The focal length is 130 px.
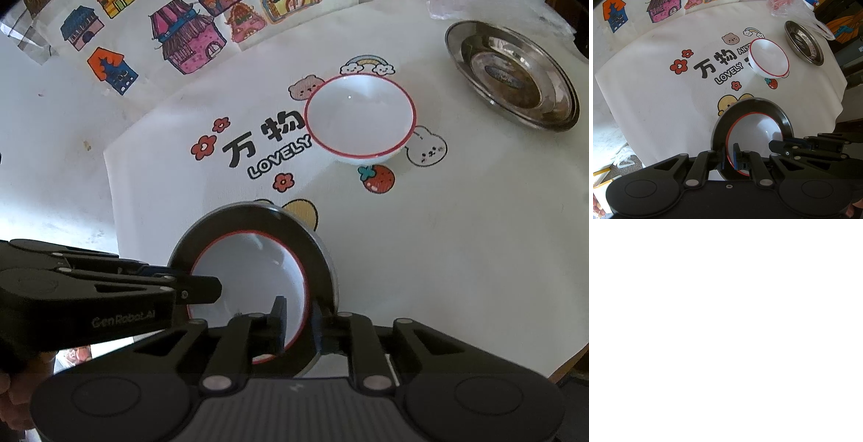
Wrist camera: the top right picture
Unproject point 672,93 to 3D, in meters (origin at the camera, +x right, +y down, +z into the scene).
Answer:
(-0.090, -0.036, 0.183)

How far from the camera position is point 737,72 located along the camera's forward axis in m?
0.221

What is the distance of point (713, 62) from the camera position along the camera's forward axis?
0.211 metres

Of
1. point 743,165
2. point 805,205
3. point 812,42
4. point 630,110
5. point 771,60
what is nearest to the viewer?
point 805,205

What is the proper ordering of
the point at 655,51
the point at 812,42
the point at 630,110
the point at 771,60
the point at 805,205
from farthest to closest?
the point at 812,42 → the point at 771,60 → the point at 655,51 → the point at 630,110 → the point at 805,205

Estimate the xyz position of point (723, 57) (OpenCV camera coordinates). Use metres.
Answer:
(-0.011, -0.112, 0.219)

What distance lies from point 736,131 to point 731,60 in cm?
14.4

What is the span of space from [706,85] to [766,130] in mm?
119

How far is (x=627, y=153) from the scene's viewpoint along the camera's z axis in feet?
1.792

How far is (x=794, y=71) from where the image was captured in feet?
0.875

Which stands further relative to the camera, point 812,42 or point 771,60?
point 812,42

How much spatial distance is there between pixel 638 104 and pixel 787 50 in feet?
1.172

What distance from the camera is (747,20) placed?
257 mm

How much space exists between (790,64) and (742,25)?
0.155 meters

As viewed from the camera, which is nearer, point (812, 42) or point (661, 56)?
point (661, 56)

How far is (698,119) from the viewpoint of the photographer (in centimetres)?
18.9

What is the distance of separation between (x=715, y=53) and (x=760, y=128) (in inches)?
6.27

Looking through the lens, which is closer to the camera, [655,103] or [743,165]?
[743,165]

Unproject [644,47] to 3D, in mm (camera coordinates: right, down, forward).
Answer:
(-164, -134, 174)

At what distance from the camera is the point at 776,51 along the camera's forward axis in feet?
0.724

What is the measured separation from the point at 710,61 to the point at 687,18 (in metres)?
0.137

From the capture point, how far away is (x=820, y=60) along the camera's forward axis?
0.908 feet

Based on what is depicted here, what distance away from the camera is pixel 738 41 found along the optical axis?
0.771 feet
